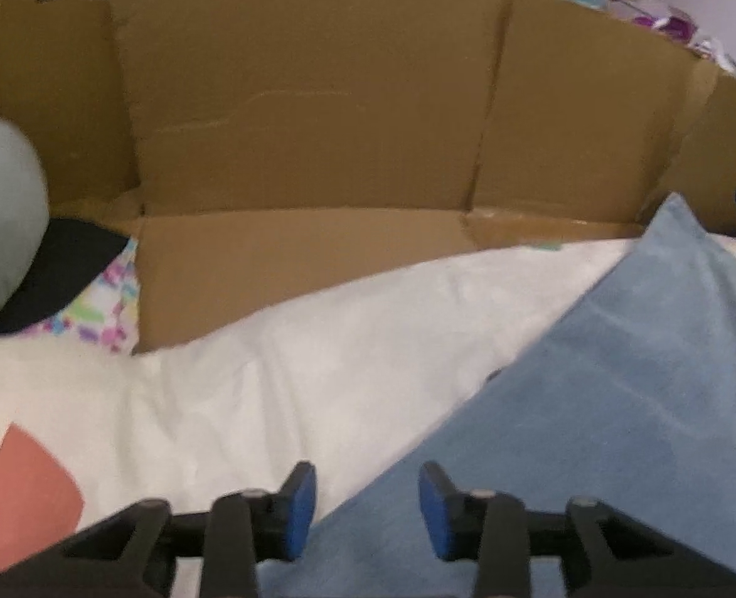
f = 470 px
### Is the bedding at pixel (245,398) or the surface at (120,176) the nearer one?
The bedding at pixel (245,398)

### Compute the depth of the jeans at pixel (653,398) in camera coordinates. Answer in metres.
~0.240 m

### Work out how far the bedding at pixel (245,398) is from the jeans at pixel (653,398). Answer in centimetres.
~23.6 cm

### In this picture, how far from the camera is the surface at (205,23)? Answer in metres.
~0.275 m

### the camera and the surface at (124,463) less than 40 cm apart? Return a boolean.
True

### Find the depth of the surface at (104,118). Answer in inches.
~11.2 in

